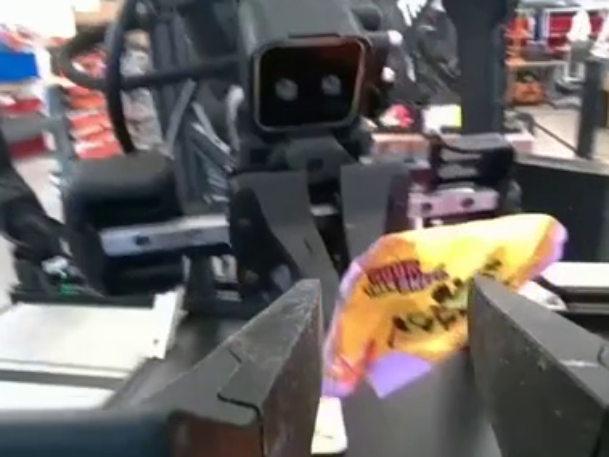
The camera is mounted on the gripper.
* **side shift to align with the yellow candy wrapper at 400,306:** 0.3cm to the right
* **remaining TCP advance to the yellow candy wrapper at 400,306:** 2.0cm
